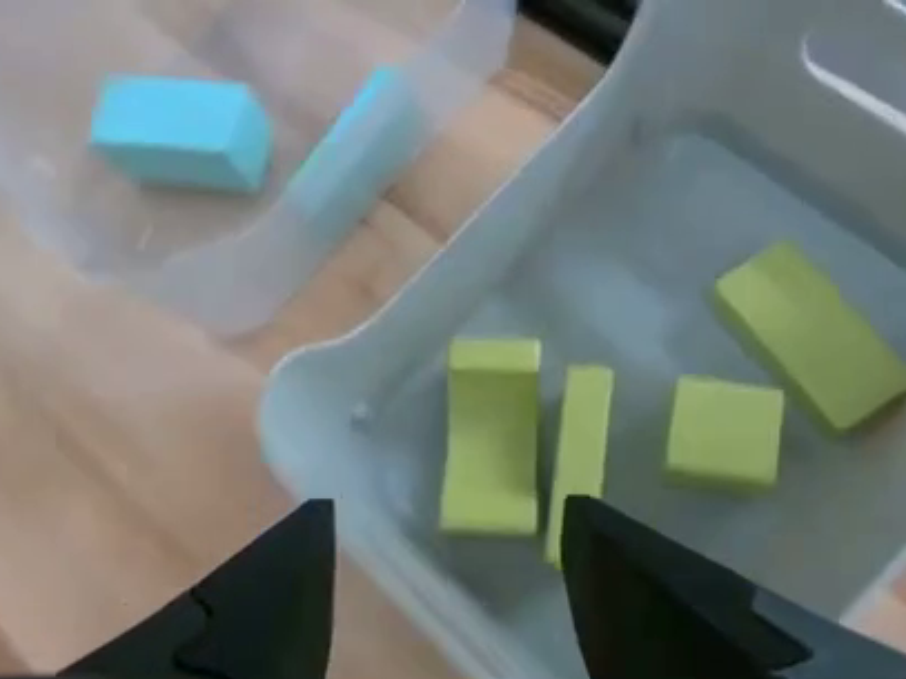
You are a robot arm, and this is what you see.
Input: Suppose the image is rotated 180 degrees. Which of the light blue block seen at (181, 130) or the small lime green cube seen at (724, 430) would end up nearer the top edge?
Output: The small lime green cube.
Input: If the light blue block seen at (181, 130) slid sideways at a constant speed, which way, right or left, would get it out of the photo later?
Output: Right.
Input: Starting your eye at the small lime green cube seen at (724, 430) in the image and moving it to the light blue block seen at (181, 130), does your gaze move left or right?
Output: Left.
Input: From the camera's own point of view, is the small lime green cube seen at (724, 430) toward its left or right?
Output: Right.
